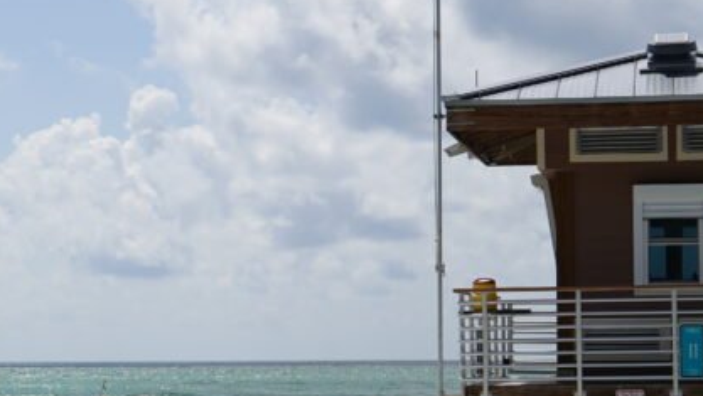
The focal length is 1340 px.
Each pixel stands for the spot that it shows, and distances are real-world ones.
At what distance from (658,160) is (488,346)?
3.06m

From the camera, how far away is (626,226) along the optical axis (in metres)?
15.8

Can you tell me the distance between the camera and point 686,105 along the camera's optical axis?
600 inches

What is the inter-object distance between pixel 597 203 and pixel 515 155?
301 centimetres

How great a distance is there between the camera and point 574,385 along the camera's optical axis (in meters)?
14.8

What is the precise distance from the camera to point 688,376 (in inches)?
578

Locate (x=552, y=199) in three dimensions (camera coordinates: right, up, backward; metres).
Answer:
(2.33, -0.03, -15.94)

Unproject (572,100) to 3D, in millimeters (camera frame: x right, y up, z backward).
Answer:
(2444, 1078, -15285)

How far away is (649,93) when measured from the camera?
606 inches

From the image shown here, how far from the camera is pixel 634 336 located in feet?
50.6

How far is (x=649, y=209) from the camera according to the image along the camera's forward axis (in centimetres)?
1576

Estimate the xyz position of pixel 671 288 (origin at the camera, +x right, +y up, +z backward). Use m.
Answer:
(3.39, -0.98, -14.57)

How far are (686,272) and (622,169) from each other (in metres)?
1.39

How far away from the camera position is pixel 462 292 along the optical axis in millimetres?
15024

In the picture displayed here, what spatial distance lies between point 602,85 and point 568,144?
2.65ft

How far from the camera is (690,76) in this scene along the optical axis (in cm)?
1600
